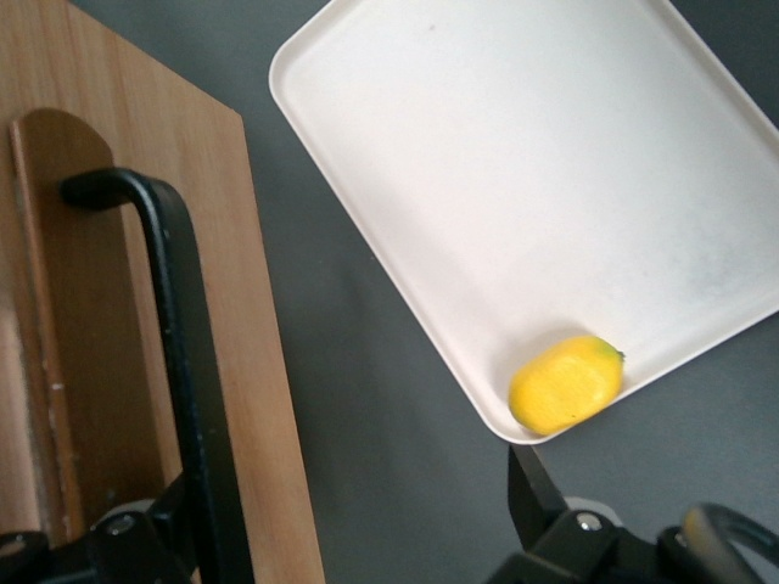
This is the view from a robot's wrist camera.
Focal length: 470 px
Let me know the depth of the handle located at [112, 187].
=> 13.1 centimeters
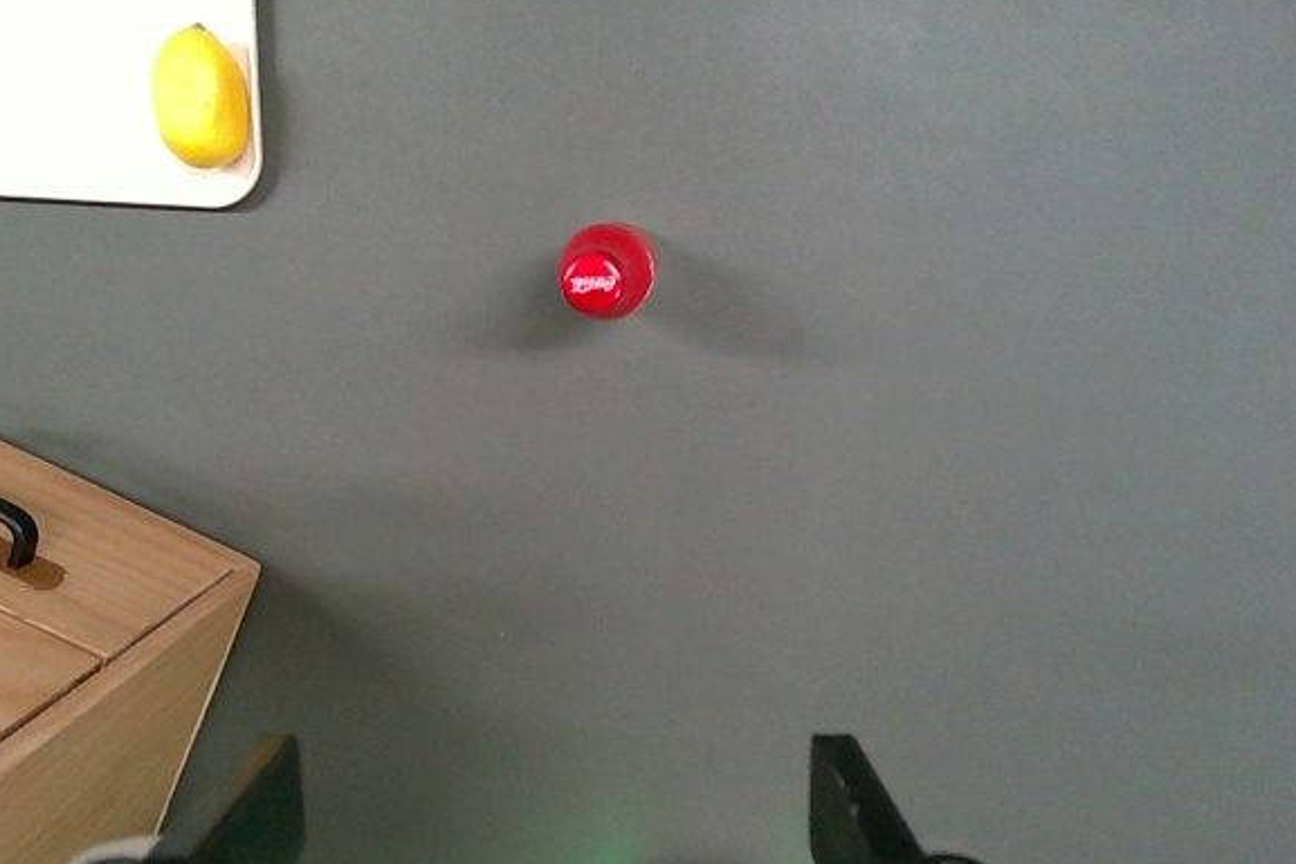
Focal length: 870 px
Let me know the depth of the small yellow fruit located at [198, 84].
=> 51.7 centimeters
